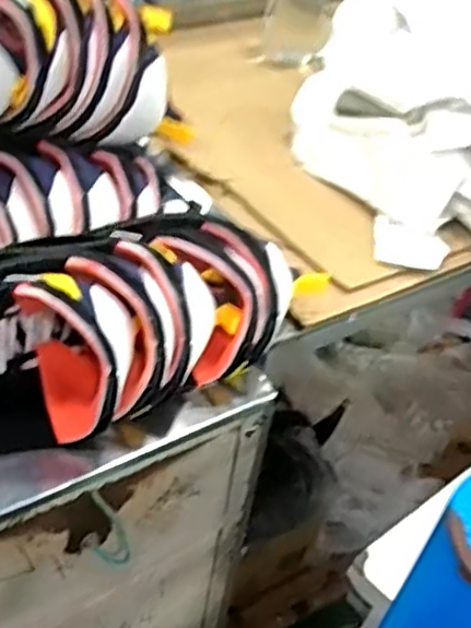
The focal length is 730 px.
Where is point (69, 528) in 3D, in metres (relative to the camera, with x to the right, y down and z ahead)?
(-0.146, 0.188, 0.608)

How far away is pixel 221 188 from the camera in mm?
850

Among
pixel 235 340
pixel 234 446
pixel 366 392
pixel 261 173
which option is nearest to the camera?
pixel 235 340

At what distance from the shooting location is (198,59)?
1.161 metres

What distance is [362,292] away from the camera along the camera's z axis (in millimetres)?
746

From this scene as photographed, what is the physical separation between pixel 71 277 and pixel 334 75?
0.527m

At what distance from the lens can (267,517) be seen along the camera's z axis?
1039 millimetres

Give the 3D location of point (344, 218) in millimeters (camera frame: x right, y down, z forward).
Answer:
(117, -99, 841)

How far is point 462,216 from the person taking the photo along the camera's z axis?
83.1 cm

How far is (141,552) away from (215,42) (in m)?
0.839

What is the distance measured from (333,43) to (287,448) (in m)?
0.568

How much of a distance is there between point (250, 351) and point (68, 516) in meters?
0.212

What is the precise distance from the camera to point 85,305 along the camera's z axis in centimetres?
51.1

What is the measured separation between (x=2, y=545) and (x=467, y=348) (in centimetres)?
149.9

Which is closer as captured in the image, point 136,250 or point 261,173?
point 136,250

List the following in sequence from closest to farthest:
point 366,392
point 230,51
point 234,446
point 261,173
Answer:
point 234,446 < point 261,173 < point 230,51 < point 366,392

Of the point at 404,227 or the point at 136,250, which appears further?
the point at 404,227

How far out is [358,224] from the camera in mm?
833

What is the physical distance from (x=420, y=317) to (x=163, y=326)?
1.375m

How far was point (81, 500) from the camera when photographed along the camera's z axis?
596mm

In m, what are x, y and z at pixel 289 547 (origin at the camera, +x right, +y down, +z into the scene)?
(0.096, 0.419, 1.265)

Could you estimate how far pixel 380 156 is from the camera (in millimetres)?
863

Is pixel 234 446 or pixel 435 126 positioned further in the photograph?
pixel 435 126
